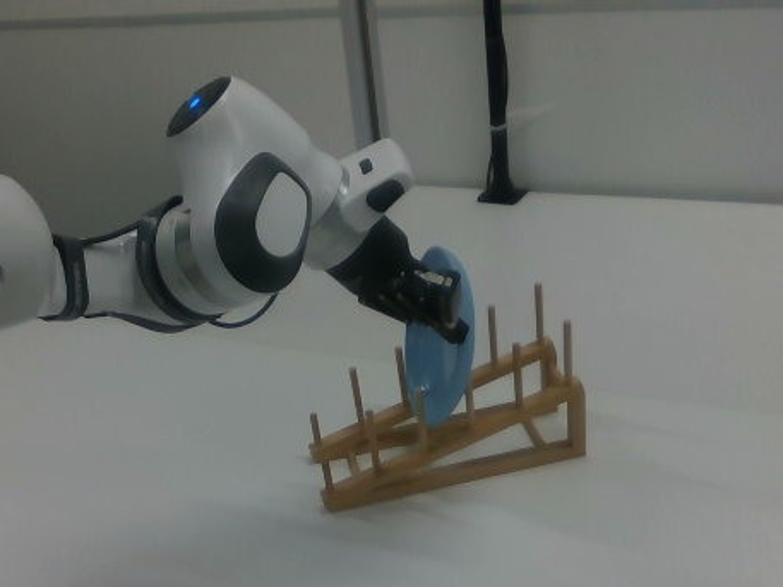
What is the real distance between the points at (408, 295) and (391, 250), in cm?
5.7
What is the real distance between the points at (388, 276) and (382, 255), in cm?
2.1
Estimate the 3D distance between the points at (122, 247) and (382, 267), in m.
0.23
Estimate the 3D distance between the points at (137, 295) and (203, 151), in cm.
13.1
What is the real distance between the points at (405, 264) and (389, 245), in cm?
2.5
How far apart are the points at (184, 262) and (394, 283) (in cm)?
23.1
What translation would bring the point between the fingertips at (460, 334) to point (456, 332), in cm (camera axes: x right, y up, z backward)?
-0.5, 0.0, 1.9
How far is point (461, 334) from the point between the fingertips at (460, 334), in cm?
2.1
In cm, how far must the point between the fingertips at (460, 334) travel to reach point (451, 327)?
2.9
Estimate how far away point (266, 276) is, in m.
0.81
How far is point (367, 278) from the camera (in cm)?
93.4
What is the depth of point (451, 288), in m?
0.95
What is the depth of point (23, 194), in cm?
65.7
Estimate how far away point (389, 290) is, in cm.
98.6
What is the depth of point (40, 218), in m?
0.66
